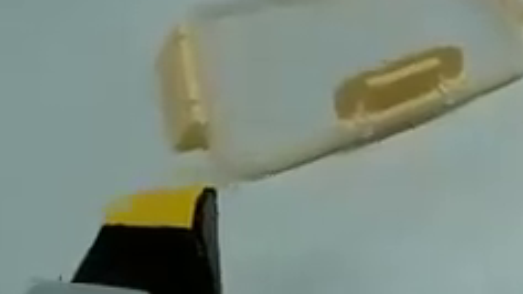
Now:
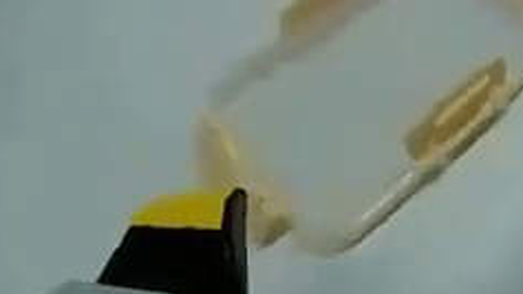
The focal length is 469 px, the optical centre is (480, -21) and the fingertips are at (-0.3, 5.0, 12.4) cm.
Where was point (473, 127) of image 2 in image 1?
[415, 108]
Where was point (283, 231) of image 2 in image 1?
[200, 144]
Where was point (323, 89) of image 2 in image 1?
[293, 36]
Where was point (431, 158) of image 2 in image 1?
[358, 122]
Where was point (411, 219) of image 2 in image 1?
[322, 174]
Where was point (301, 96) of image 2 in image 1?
[271, 35]
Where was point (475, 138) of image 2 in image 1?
[418, 122]
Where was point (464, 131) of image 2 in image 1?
[403, 108]
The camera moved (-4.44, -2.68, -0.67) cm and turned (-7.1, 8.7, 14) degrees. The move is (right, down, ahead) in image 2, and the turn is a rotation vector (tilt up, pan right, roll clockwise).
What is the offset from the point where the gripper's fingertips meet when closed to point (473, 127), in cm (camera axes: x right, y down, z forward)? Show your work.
Match in image 1: (415, 108)
Lens distortion: small
With the camera's turn undone = (415, 108) rotated by (7.1, -8.7, -14) degrees = (370, 71)
Disparity in x = 370 − 473 = -103 px
Pixels from centre = 370 − 480 = -110 px
Depth = (focal length × move right − pixels from centre × move ahead) / disparity = (469 × (-4.44) − (-110) × (-0.67)) / (-103) = (-2082.36 − 73.7) / (-103) = -2156.06 / (-103) = 20.9 cm
Right of the camera ≈ -0.3 cm
Down from the camera ≈ 6.8 cm
From the fingertips = (right, down, depth) − fingertips = (-0.3, 6.8, 20.9) − (-0.3, 5.0, 12.4) = (0.0, 1.8, 8.5) cm
If I closed now, would that point be between the fingertips? no
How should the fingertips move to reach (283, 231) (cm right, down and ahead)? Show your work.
Match in image 1: (200, 144)
Lens distortion: too large to triangulate
Estimated depth ≈ 16.9 cm
Right of the camera ≈ -8.5 cm
Down from the camera ≈ 10.9 cm
From the fingertips = (right, down, depth) − fingertips = (-8.5, 10.9, 16.9) − (-0.3, 5.0, 12.4) = (-8.2, 5.9, 4.5) cm
If I closed now, would that point be between the fingertips? no
